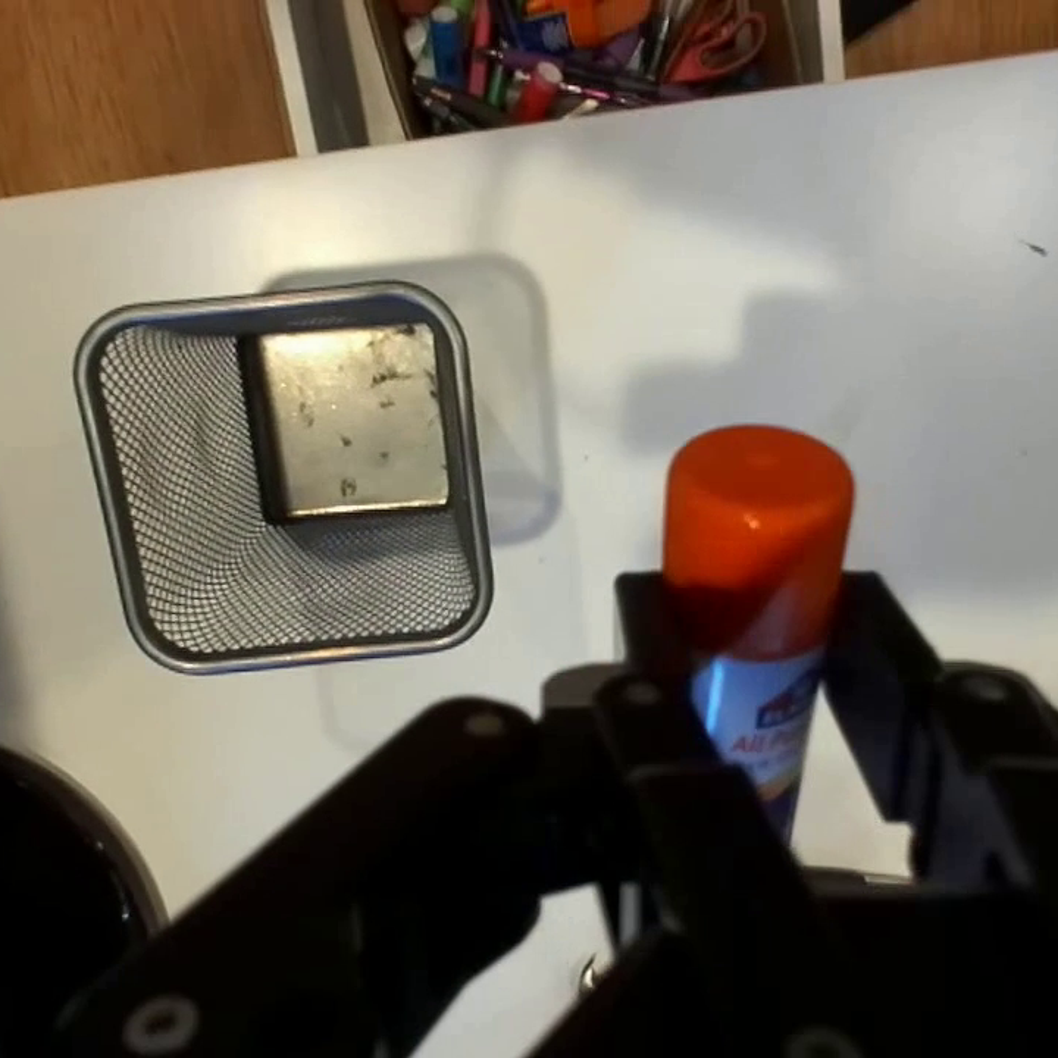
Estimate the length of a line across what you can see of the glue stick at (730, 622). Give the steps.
True size: about 2.2 cm
Endpoints: (677, 614), (825, 639)
Size in pixels = sqrt((825 - 677)^2 + (639 - 614)^2) = 150 px
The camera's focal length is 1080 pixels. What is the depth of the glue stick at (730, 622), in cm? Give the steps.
Depth = focal length * true size / size in pixels = 1080 * 2.2 / 150 = 15.8 cm
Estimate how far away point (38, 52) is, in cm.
103.1
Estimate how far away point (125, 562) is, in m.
0.30
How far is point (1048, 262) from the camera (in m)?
0.38
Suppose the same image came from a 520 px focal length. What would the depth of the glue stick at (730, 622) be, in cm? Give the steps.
Depth = focal length * true size / size in pixels = 520 * 2.2 / 150 = 7.6 cm
